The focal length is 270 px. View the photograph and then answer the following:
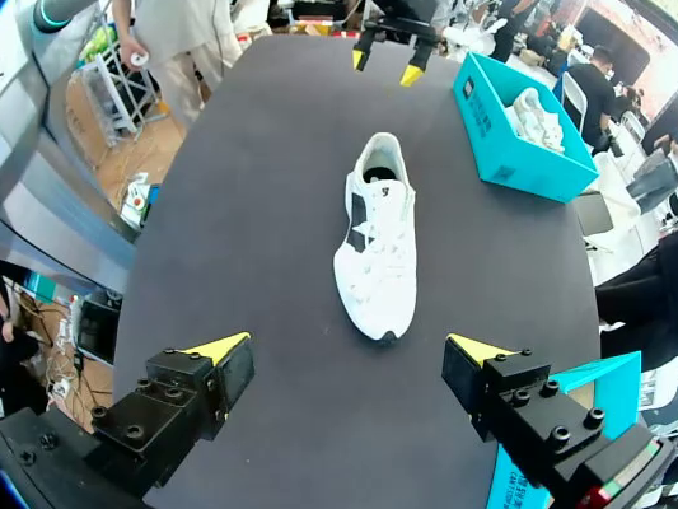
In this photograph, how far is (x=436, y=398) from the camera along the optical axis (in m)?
0.336

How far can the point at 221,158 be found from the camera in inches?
18.16

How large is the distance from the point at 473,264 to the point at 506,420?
41.1 centimetres

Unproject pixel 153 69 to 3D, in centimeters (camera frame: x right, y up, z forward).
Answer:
(-72.4, 69.0, 64.9)

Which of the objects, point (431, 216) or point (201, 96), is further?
point (201, 96)

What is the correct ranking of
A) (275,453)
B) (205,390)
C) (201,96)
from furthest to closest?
(201,96) > (275,453) > (205,390)

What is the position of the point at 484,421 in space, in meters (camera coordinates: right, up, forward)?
(0.047, -0.057, 0.067)

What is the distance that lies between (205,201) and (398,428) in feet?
1.568

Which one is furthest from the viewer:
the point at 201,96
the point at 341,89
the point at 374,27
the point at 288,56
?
the point at 201,96

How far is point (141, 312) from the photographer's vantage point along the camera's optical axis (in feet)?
1.128

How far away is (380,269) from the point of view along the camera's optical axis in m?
0.328

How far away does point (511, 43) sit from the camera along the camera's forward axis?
176.9 cm

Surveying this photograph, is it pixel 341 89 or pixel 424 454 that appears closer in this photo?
pixel 424 454

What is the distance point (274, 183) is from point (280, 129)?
0.466 ft

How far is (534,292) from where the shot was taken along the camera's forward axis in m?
0.409

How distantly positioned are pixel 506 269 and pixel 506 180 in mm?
199

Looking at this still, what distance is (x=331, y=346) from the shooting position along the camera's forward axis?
358mm

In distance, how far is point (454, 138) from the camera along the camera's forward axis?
0.534 metres

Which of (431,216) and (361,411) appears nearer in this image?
(361,411)

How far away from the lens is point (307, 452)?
0.976 feet

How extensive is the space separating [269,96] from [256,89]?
0.050 meters

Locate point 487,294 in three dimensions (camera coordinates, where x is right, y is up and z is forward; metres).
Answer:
(0.251, -0.071, 0.402)

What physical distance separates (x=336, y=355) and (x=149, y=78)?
7.714 ft
